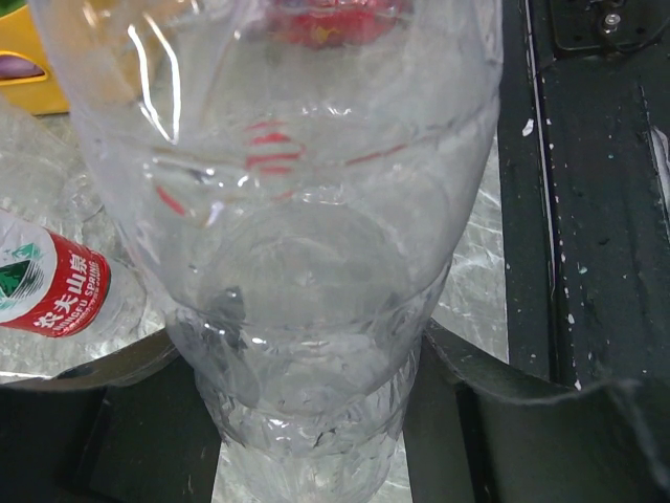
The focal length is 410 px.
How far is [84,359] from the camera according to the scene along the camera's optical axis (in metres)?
0.312

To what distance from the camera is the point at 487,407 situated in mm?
62

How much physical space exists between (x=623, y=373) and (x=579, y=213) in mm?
100

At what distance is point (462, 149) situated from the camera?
276 millimetres

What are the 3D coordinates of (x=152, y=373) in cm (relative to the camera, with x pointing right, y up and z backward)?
(-3.5, -2.3, -7.9)

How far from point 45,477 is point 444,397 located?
6.5cm

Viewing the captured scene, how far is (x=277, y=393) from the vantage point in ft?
0.308

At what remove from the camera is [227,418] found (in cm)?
10.4

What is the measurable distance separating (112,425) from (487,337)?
22.9 cm

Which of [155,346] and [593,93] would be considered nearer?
[155,346]

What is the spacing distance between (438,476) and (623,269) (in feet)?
0.729

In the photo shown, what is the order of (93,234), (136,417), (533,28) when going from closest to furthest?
(136,417)
(533,28)
(93,234)

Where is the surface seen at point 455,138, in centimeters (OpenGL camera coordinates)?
(8.2, 7.7, -27.4)

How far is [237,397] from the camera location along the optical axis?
0.098 m

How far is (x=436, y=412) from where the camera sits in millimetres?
87

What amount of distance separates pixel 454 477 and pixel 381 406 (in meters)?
0.030

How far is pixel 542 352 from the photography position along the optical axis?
24.6 centimetres

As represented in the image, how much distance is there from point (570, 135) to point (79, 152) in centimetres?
42.7

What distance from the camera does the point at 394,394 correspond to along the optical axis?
10.6 centimetres

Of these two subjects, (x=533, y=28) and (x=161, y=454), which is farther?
(x=533, y=28)

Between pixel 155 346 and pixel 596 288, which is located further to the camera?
pixel 596 288

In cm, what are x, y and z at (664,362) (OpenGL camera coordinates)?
(18.2, -6.0, -22.4)

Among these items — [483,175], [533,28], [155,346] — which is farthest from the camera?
[533,28]
